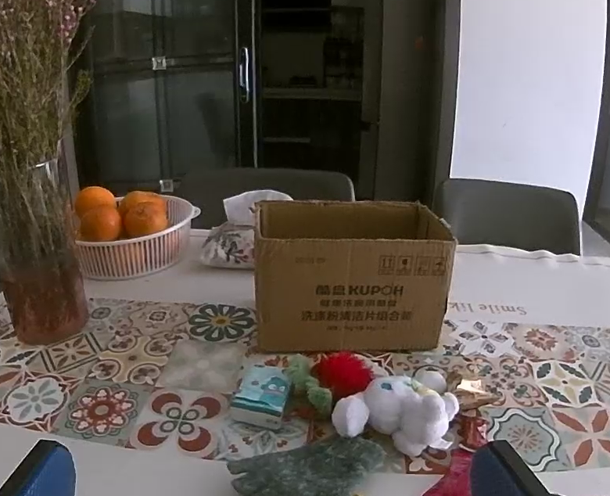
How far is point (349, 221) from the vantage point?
0.673m

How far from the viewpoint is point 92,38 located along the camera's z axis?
1694mm

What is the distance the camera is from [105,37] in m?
1.692

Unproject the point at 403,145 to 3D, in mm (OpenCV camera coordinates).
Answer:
(405, -425, 1915)

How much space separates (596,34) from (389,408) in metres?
1.745

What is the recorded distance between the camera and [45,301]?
573mm

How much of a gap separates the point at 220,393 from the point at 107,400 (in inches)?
5.16

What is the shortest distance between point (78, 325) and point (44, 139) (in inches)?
10.56

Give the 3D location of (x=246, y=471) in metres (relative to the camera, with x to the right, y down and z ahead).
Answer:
(-0.048, 0.189, 0.375)

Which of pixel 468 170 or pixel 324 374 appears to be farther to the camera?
pixel 468 170

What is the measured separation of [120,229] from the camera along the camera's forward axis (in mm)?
742

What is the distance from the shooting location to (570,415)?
481 mm

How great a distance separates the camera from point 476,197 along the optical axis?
3.273ft

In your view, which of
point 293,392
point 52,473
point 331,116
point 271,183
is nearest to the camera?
point 52,473

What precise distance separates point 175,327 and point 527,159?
59.75 inches

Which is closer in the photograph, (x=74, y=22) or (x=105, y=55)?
(x=74, y=22)

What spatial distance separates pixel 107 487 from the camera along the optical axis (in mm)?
377

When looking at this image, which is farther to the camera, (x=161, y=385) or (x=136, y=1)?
(x=136, y=1)

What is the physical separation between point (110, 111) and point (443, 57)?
130.6cm

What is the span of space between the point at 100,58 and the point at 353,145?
1.112 m

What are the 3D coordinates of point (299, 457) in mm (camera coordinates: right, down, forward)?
(-4, 187, 404)

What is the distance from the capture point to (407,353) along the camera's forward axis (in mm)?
593

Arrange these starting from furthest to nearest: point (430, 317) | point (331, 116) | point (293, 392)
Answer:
point (331, 116) > point (430, 317) > point (293, 392)
